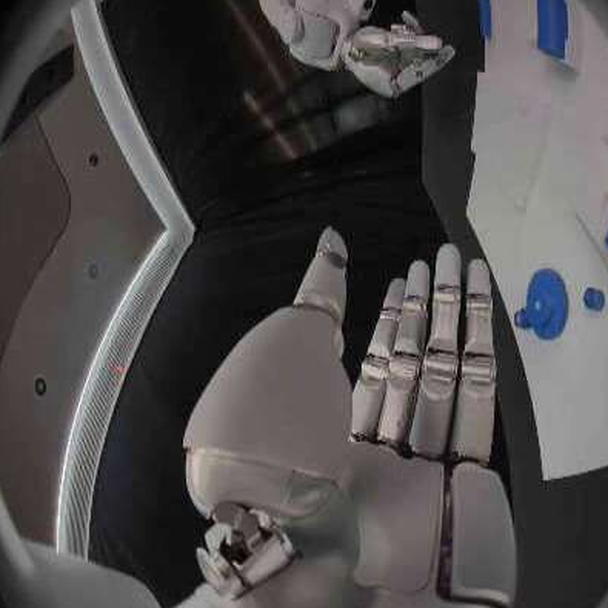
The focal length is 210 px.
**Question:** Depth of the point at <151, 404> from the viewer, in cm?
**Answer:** 89.7

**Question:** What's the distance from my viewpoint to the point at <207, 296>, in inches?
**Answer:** 43.9

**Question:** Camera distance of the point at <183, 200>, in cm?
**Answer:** 157.8

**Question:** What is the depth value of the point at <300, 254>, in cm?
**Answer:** 95.8

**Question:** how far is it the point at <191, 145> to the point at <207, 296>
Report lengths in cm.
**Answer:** 91.9

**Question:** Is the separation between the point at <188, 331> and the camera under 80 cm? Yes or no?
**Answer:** no

